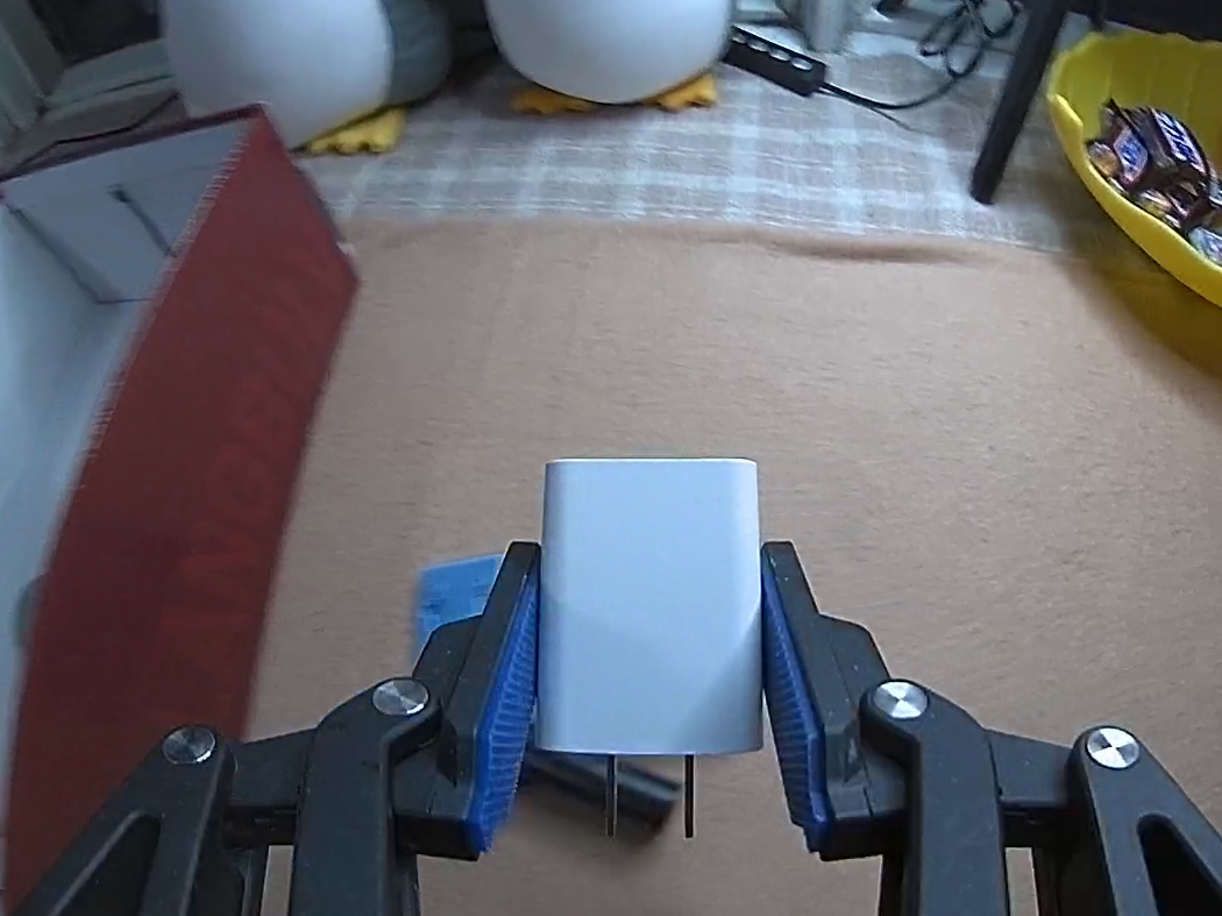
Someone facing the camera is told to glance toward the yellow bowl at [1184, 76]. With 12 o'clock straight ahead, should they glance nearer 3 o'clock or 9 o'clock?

9 o'clock

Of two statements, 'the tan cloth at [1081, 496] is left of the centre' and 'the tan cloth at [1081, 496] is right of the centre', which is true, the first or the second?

the second

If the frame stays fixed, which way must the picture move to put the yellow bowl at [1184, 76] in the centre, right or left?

left

